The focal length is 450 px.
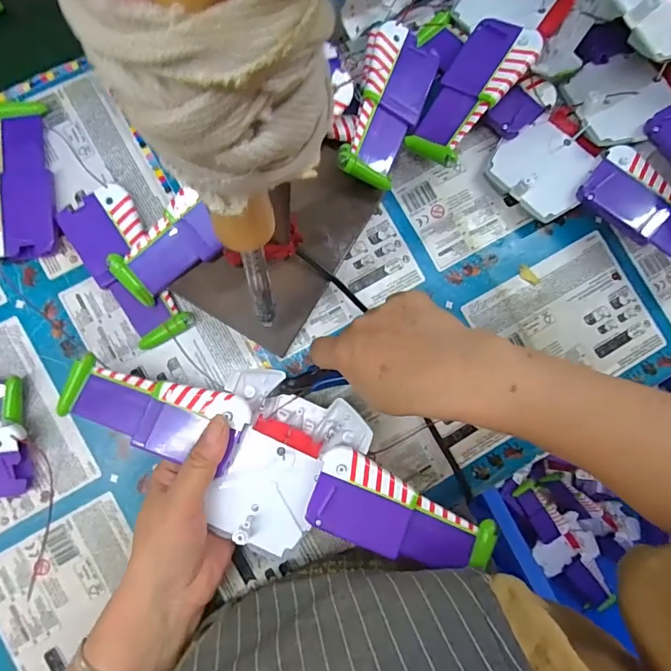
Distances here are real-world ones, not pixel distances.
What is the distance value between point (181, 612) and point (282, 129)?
0.29 metres

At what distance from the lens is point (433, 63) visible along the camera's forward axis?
34.5 centimetres

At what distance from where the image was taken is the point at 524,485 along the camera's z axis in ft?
2.39

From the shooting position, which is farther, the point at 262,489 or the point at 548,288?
the point at 548,288

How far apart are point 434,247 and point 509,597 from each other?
9.63 inches

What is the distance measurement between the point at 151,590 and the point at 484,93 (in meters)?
0.40

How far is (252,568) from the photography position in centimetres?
33.7

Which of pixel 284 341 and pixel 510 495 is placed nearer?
pixel 284 341

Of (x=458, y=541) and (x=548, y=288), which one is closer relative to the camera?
(x=458, y=541)

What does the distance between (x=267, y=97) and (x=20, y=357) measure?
32.5cm

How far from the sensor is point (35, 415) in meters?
0.33

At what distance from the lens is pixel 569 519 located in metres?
0.75

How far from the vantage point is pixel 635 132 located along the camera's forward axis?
1.110ft

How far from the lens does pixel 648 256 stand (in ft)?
1.22

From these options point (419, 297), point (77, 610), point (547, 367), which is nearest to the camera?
point (547, 367)

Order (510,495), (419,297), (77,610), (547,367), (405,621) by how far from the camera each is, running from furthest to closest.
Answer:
(510,495) > (77,610) > (419,297) > (547,367) > (405,621)

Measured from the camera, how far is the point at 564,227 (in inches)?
14.66

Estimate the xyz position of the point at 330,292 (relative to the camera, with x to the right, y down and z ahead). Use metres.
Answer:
(-0.004, -0.034, 0.358)

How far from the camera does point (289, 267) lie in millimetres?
340

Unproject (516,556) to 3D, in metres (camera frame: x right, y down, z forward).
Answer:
(0.211, 0.259, 0.528)

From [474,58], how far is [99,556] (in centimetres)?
46.2

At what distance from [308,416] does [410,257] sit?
0.15m

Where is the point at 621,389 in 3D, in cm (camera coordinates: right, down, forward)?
(15.5, 2.9, 24.4)
